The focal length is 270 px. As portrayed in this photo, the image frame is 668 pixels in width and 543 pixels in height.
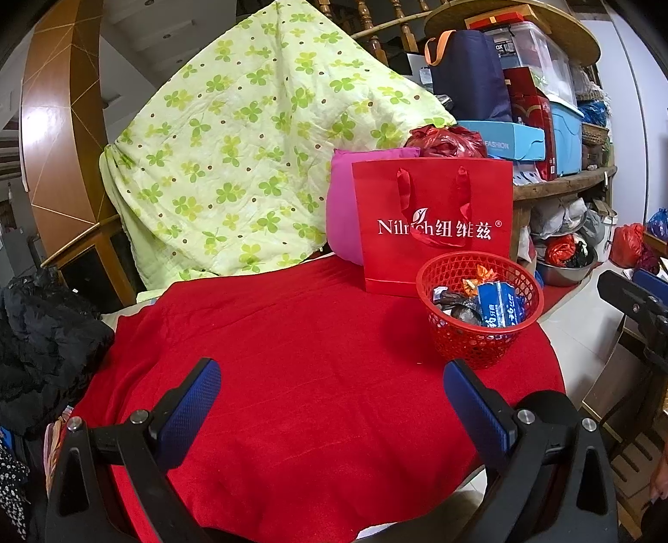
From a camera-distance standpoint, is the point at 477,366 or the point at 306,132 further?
the point at 306,132

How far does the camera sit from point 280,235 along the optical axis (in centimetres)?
110.2

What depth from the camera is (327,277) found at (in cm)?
83.7

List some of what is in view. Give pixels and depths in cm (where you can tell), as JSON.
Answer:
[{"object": "red mesh basket", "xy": [475, 347]}, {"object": "pink cushion", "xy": [344, 209], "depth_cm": 80.7}, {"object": "green clover quilt", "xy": [245, 161], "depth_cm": 106.6}, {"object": "red tablecloth", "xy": [288, 355], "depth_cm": 54.9}, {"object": "orange wrapper", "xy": [482, 276], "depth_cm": 47.6}, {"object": "red paper gift bag", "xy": [434, 222], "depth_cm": 54.0}]

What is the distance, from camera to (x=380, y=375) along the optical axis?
1.481 ft

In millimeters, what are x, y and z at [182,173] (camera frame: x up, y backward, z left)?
(442, -980, 667)

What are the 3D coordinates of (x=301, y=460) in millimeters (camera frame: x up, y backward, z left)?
(-284, -323, 48)

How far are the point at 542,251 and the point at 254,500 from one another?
1.533 meters

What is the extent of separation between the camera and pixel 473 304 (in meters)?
0.361

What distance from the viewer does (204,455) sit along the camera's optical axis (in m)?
0.343

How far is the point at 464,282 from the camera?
48.6 centimetres

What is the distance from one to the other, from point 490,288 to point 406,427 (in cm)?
25.7

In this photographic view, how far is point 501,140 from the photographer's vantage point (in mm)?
584

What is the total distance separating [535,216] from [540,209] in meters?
0.048

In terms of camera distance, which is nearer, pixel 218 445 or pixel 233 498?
pixel 233 498

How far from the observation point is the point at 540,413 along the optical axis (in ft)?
0.796

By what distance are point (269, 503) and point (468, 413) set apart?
367mm

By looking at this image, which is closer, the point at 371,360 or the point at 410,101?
the point at 371,360
